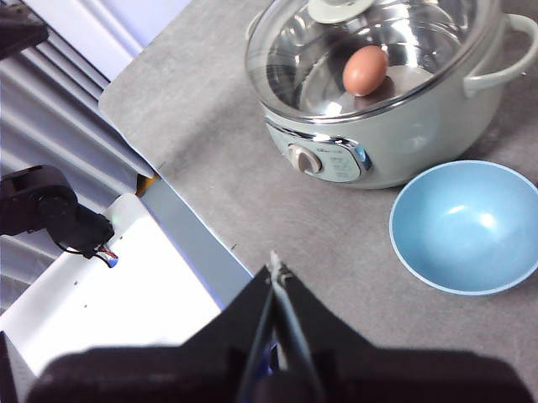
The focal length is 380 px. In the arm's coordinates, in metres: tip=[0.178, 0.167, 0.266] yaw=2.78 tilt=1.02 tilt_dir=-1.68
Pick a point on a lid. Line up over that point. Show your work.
Lid: at (298, 54)
Where the gripper would land: (384, 385)
Error right in the image ≈ -0.032 m
Error up in the image ≈ 0.344 m
Image right, in the arm's axes = (cos(yaw), sin(yaw)) = (cos(2.78), sin(2.78)) = (-0.935, 0.354)
Image up, in the arm's axes = (-sin(yaw), cos(yaw)) = (-0.354, -0.935)
Move = error right × image right + error up × image up = -0.032 × (-0.935, 0.354) + 0.344 × (-0.354, -0.935) = (-0.092, -0.333) m
Target = tip + move = (0.178, 0.167) + (-0.092, -0.333) = (0.086, -0.166) m
Distance to move = √((-0.092)² + (-0.333)²) = 0.345 m
Lined up before moving (within 0.02 m)? 0.345 ≥ 0.02, so no
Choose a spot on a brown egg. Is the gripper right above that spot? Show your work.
Brown egg: at (365, 70)
Where the gripper would land: (384, 385)
Error right in the image ≈ 0.040 m, after correcting for the viewing angle (in raw pixels, the point is left of the landing spot)
Error up in the image ≈ 0.282 m
Image right, in the arm's axes = (cos(yaw), sin(yaw)) = (cos(2.78), sin(2.78)) = (-0.935, 0.354)
Image up, in the arm's axes = (-sin(yaw), cos(yaw)) = (-0.354, -0.935)
Move = error right × image right + error up × image up = 0.040 × (-0.935, 0.354) + 0.282 × (-0.354, -0.935) = (-0.137, -0.250) m
Target = tip + move = (0.178, 0.167) + (-0.137, -0.250) = (0.041, -0.083) m
Distance to move = √((-0.137)² + (-0.250)²) = 0.285 m
Lined up (within 0.02 m)? 0.285 ≥ 0.02, so no
